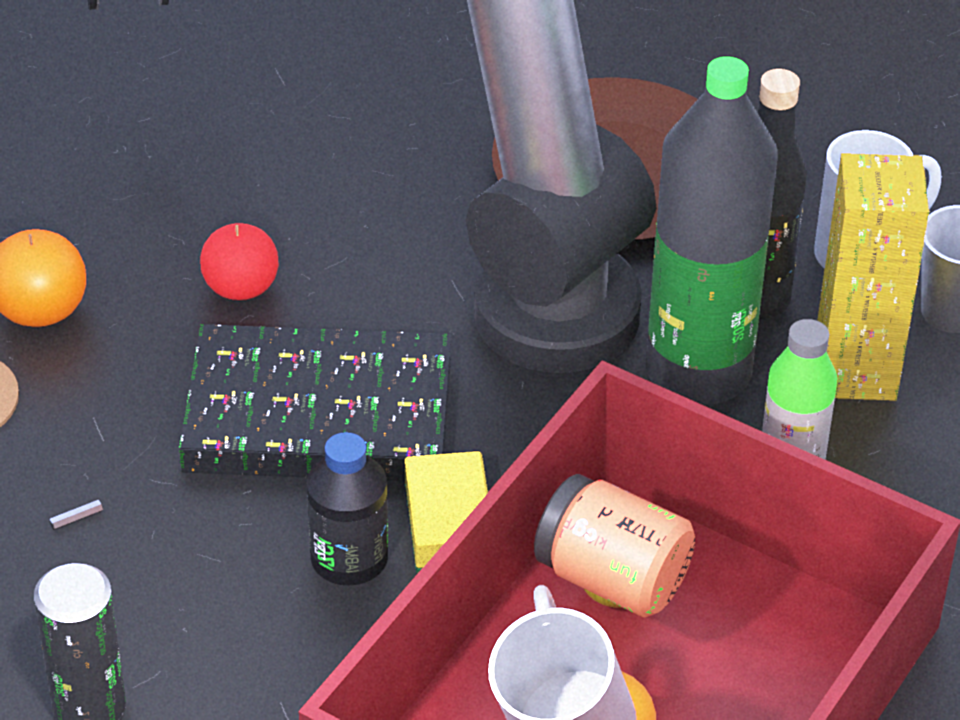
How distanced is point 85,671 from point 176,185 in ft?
2.01

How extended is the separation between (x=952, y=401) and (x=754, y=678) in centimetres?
34.4

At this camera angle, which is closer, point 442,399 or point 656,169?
point 442,399

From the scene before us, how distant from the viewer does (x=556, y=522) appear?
1.89 m

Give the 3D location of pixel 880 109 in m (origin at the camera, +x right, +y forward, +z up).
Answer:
(0.367, 2.418, 0.230)

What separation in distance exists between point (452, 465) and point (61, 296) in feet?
1.20

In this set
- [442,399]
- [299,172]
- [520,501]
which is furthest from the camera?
[299,172]

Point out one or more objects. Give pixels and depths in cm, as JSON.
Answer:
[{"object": "book", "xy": [312, 397], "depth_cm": 210.7}, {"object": "mug", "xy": [558, 668], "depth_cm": 182.9}]

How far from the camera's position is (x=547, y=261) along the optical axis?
2.08m

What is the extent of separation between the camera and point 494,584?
1.97 m

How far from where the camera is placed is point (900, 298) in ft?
6.79

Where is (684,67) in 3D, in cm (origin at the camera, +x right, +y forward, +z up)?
(19.1, 245.9, 27.3)

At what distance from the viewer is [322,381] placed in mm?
2120

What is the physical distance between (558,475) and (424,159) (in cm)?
46.3

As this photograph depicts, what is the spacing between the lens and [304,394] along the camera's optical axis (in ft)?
6.92

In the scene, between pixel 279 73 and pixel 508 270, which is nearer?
pixel 508 270

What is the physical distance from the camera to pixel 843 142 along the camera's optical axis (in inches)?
87.68

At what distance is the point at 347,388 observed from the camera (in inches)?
83.27
